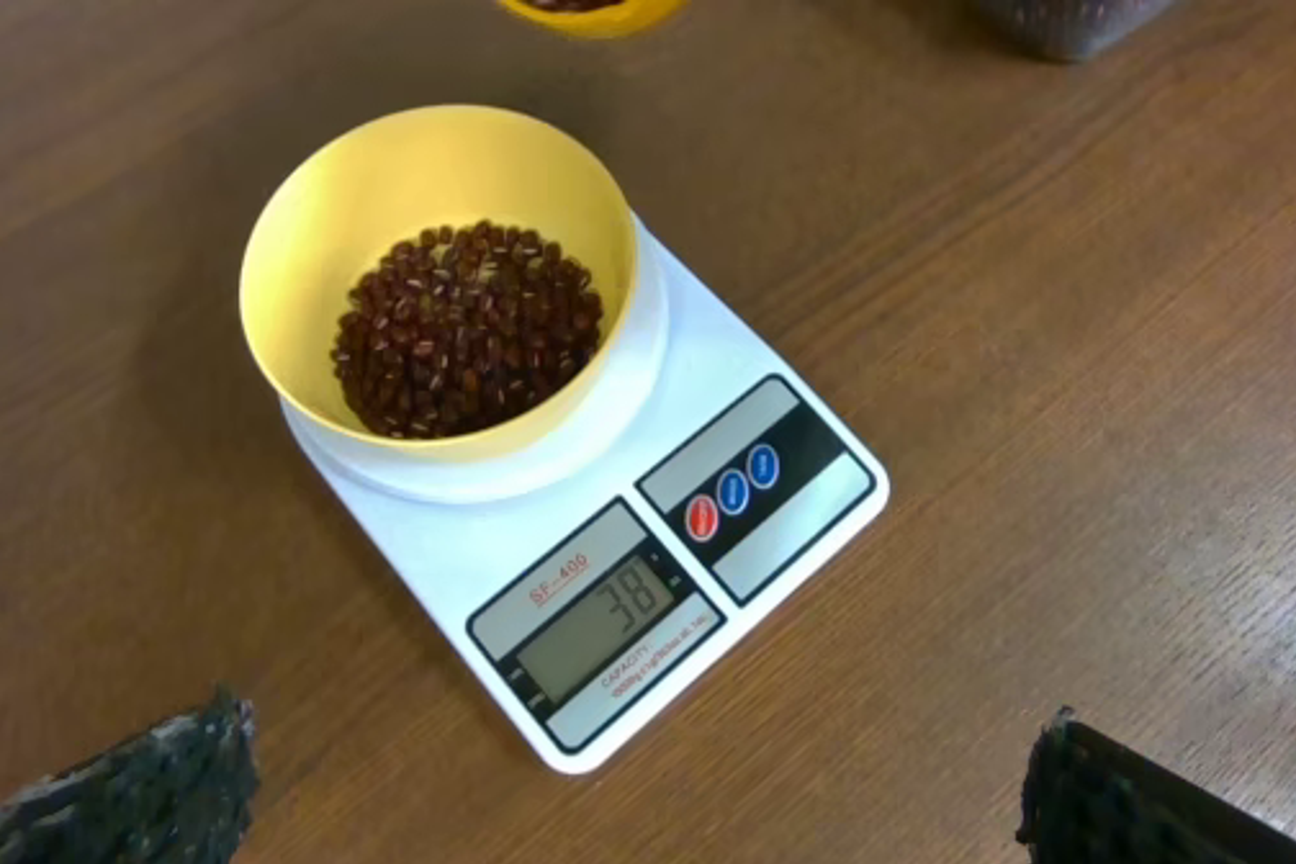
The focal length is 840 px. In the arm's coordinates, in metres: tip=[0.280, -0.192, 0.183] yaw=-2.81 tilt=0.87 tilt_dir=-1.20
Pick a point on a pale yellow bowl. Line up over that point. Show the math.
Pale yellow bowl: pixel (441, 165)
Going straight down, the gripper lands at: (670, 802)
Offset right in the picture ≈ -0.078 m
Offset up in the picture ≈ 0.200 m
Picture right, in the arm's axes = (cos(yaw), sin(yaw)) = (cos(-2.81), sin(-2.81)) = (-0.946, -0.326)
Picture up, in the arm's axes = (-sin(yaw), cos(yaw)) = (0.326, -0.946)
Move = offset right × picture right + offset up × picture up = -0.078 × (-0.946, -0.326) + 0.200 × (0.326, -0.946) = (0.139, -0.164) m
Target = tip + move = (0.280, -0.192) + (0.139, -0.164) = (0.419, -0.356) m
Distance to move = √(0.139² + (-0.164)²) = 0.215 m
Already lined up (within 0.02 m)? 0.215 ≥ 0.02, so no
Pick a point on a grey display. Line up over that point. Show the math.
Grey display: pixel (613, 613)
Going straight down, the gripper lands at: (670, 802)
Offset right in the picture ≈ -0.018 m
Offset up in the picture ≈ 0.058 m
Picture right, in the arm's axes = (cos(yaw), sin(yaw)) = (cos(-2.81), sin(-2.81)) = (-0.946, -0.326)
Picture up, in the arm's axes = (-sin(yaw), cos(yaw)) = (0.326, -0.946)
Move = offset right × picture right + offset up × picture up = -0.018 × (-0.946, -0.326) + 0.058 × (0.326, -0.946) = (0.036, -0.049) m
Target = tip + move = (0.280, -0.192) + (0.036, -0.049) = (0.316, -0.241) m
Distance to move = √(0.036² + (-0.049)²) = 0.061 m
Already lined up (within 0.02 m)? 0.061 ≥ 0.02, so no
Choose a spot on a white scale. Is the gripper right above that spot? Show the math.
White scale: pixel (595, 554)
Going straight down, the gripper lands at: (670, 802)
Offset right in the picture ≈ -0.025 m
Offset up in the picture ≈ 0.077 m
Picture right, in the arm's axes = (cos(yaw), sin(yaw)) = (cos(-2.81), sin(-2.81)) = (-0.946, -0.326)
Picture up, in the arm's axes = (-sin(yaw), cos(yaw)) = (0.326, -0.946)
Move = offset right × picture right + offset up × picture up = -0.025 × (-0.946, -0.326) + 0.077 × (0.326, -0.946) = (0.049, -0.065) m
Target = tip + move = (0.280, -0.192) + (0.049, -0.065) = (0.329, -0.257) m
Distance to move = √(0.049² + (-0.065)²) = 0.081 m
Lined up (within 0.02 m)? 0.081 ≥ 0.02, so no
